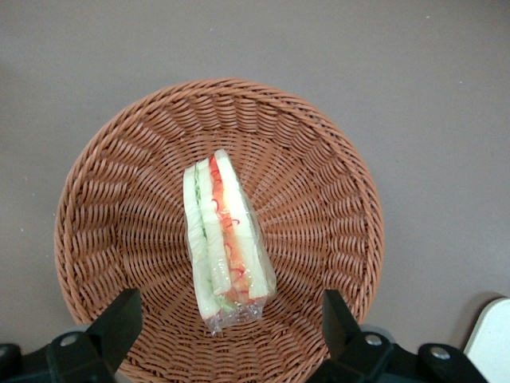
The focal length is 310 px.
[request] Compared with the spot now at the image centre, does the basket at 111,199 slip out of the picture earlier or later when the camera turns left?
[reply] Later
[request] Which side should I shove the basket at 111,199 from, left or right, so it slides out of the frame across the closer side edge?
[reply] Right
